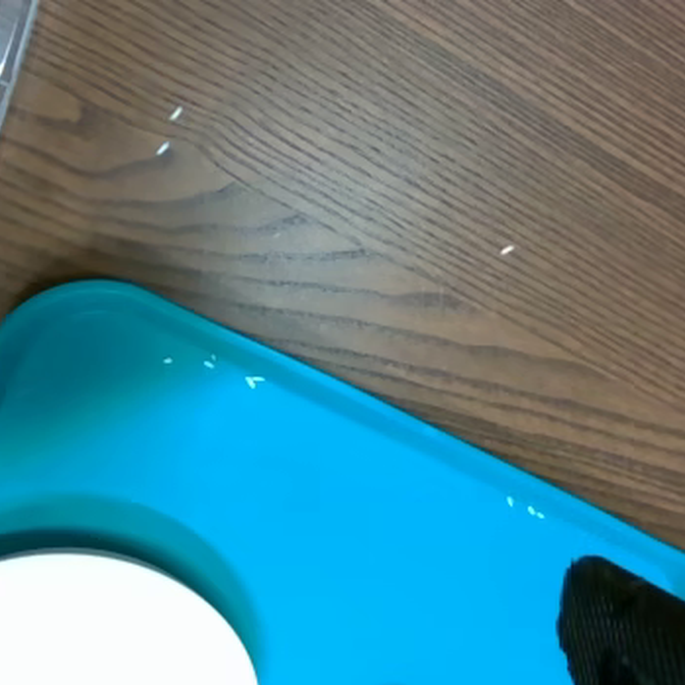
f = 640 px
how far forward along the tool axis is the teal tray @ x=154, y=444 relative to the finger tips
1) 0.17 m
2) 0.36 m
1
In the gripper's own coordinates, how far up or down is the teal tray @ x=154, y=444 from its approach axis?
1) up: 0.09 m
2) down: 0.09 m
2
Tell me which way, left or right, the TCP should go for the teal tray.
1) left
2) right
1
